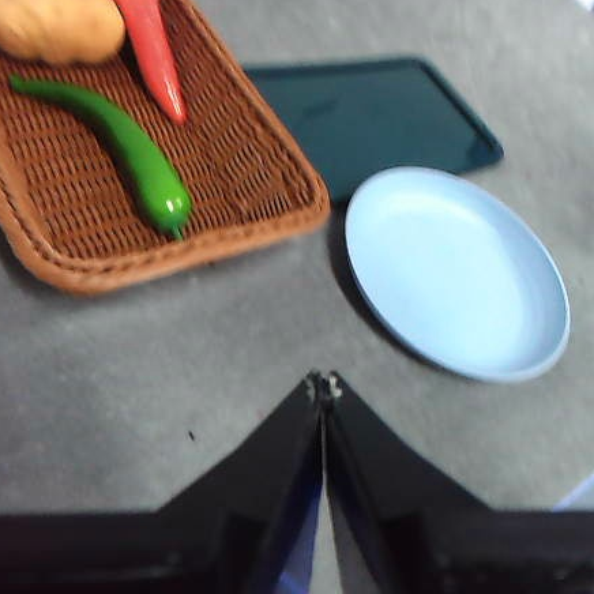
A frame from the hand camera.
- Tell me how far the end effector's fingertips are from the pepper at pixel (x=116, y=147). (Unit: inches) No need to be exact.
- 13 in
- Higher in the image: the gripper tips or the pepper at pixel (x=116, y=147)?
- the pepper at pixel (x=116, y=147)
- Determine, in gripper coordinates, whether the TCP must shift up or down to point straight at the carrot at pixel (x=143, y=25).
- up
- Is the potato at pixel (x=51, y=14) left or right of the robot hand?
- left
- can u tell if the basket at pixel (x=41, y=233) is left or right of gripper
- left
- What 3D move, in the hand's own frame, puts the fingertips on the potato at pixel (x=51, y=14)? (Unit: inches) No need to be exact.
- left: 7 in, up: 3 in, forward: 13 in
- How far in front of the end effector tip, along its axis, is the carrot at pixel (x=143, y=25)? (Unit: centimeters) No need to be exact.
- 37 cm
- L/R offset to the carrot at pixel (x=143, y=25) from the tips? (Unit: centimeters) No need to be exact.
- left: 13 cm
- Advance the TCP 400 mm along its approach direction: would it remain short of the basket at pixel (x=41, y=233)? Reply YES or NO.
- NO
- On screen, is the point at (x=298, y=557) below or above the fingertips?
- below
